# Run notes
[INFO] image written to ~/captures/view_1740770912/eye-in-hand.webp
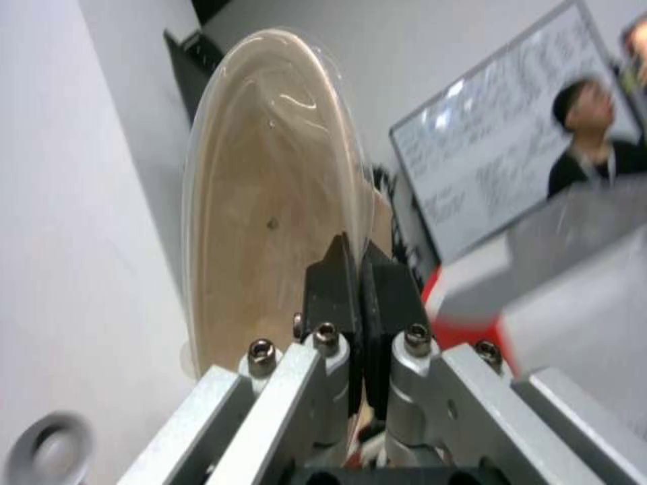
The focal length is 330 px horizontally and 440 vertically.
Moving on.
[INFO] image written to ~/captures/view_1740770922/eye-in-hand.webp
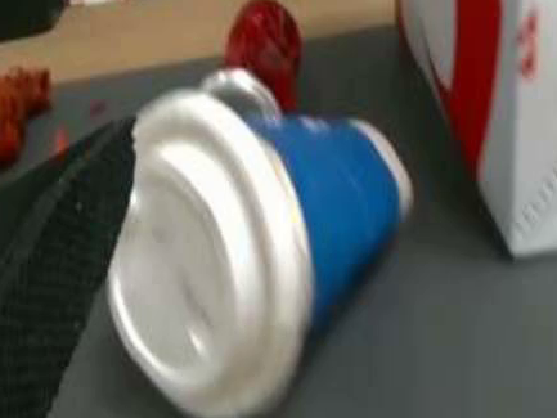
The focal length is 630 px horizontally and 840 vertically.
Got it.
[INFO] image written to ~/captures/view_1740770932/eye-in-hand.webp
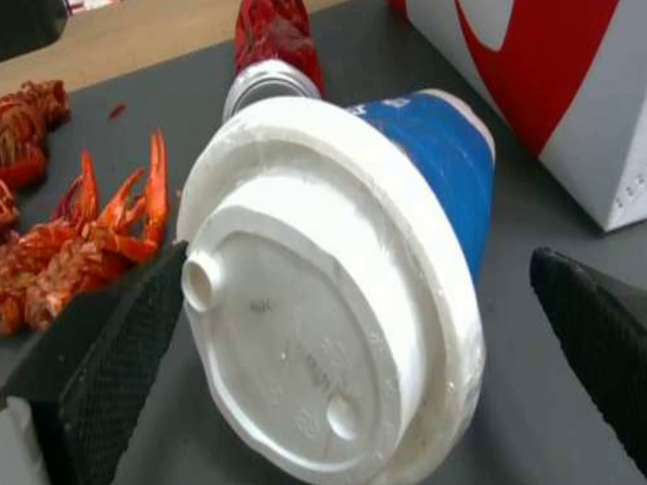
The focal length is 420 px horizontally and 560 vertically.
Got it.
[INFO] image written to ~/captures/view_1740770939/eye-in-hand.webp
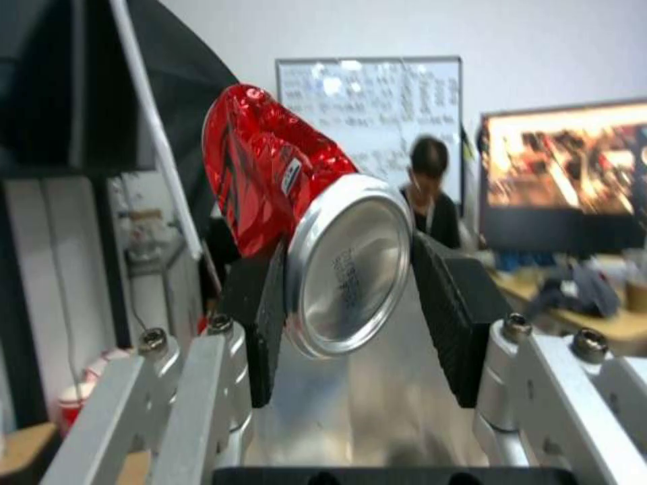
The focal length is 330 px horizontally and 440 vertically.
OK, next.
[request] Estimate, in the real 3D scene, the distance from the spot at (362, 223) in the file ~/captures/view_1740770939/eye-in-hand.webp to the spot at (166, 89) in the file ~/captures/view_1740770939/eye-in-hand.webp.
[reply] 3.1 feet
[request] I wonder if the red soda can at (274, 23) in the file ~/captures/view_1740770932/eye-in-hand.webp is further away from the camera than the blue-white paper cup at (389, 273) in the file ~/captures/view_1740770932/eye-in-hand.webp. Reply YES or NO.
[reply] YES
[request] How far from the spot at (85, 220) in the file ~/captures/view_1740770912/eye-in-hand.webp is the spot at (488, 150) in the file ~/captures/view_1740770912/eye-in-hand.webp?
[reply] 7.7 feet
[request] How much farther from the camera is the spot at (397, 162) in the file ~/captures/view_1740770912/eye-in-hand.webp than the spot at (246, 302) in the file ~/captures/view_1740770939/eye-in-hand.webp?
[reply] 7.9 feet
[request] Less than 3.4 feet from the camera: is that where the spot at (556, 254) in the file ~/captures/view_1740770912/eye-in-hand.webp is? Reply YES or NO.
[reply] YES
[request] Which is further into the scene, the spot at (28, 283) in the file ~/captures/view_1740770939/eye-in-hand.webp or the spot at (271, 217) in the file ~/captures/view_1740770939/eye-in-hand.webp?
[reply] the spot at (28, 283) in the file ~/captures/view_1740770939/eye-in-hand.webp
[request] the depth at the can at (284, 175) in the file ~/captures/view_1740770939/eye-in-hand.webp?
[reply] 0.4 feet
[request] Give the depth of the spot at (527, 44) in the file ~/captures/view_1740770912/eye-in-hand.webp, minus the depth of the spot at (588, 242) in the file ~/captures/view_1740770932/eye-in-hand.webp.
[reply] 6.6 feet
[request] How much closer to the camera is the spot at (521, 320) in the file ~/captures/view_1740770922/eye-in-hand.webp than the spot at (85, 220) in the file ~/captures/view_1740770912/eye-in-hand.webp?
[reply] 2.1 feet
